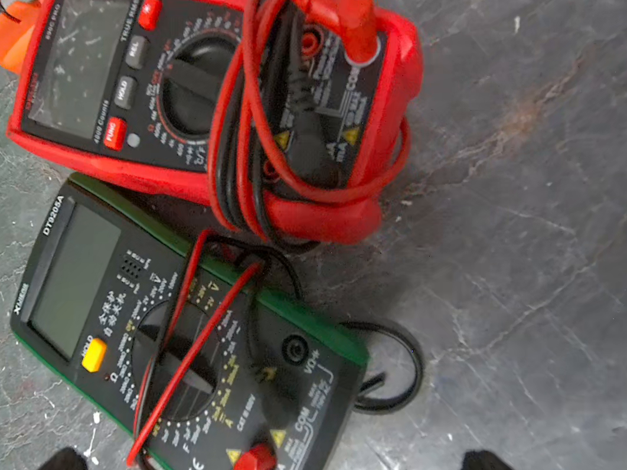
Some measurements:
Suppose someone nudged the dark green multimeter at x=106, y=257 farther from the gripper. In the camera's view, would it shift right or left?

left

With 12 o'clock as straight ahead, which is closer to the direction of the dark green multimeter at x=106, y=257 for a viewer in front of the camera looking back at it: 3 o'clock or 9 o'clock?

3 o'clock

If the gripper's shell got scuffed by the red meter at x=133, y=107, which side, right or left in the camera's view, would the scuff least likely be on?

right

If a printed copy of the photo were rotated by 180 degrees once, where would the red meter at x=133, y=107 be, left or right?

right

